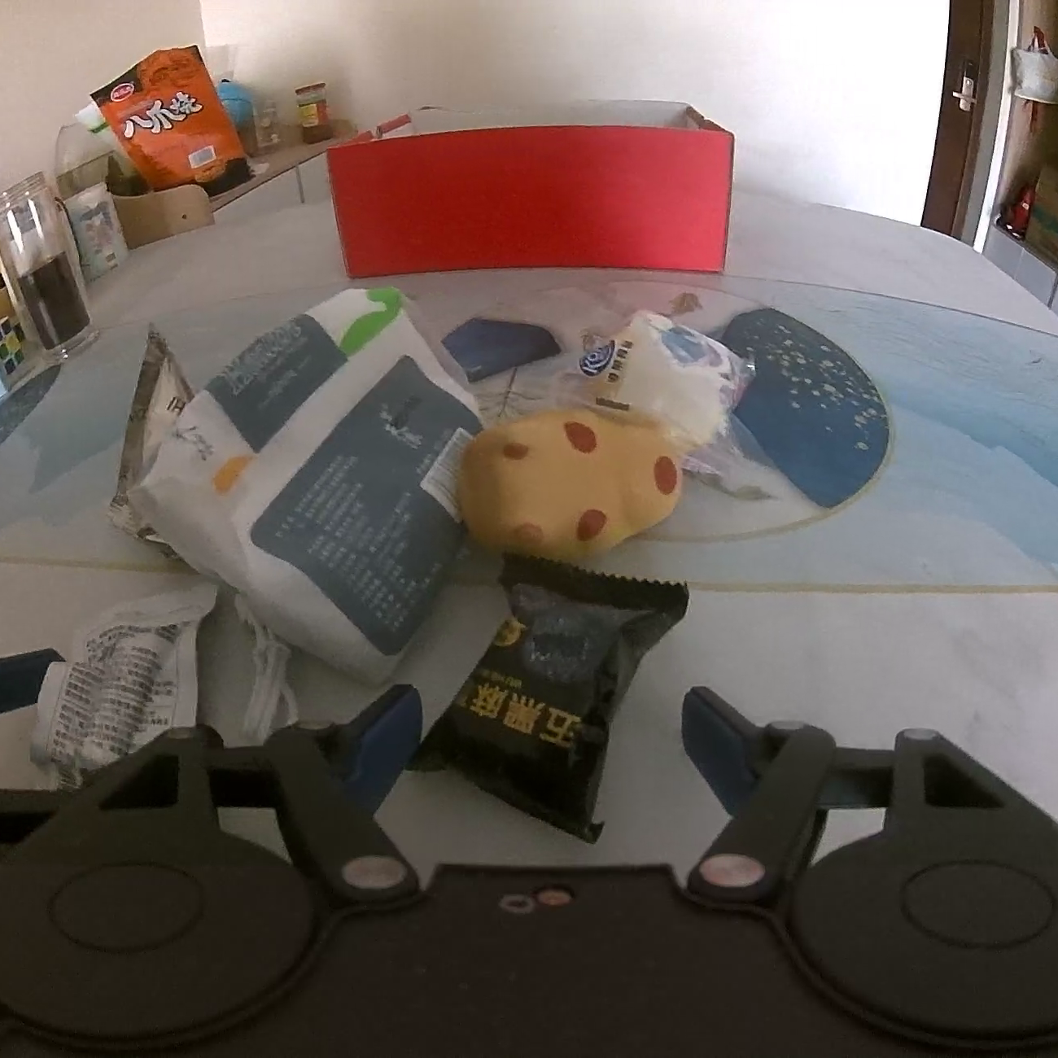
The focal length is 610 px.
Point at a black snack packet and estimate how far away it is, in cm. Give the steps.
Pixel: (561, 692)
Edge pixels: (504, 802), (604, 576)
Size in the image = √((604 - 504)² + (802 - 576)²) = 247 px
Actual size ≈ 6.4 cm
Distance = focal length · actual size / size in the image = 610 · 6.4 / 247 = 15.8 cm
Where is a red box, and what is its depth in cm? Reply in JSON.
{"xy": [529, 204], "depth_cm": 35.8}
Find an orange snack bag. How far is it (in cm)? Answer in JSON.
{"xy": [171, 123], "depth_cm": 54.1}
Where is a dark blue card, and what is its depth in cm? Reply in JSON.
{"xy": [500, 347], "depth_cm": 31.6}
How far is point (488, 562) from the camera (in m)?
0.210
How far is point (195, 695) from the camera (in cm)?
16.3
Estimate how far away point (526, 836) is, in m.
0.147
